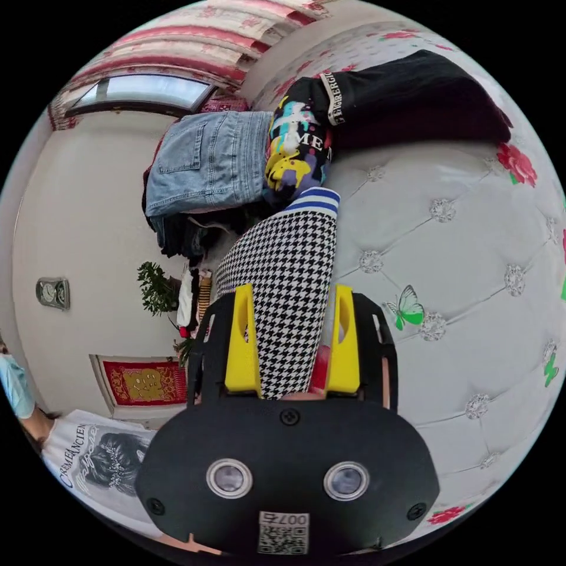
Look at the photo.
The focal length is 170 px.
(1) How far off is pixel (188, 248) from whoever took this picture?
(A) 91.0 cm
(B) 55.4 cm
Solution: A
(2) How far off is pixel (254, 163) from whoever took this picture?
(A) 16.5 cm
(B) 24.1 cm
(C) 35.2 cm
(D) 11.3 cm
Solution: C
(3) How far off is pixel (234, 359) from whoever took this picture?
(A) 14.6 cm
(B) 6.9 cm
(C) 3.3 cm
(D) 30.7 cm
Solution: B
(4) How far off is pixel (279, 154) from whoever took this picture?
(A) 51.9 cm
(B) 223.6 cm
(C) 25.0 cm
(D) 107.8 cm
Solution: C
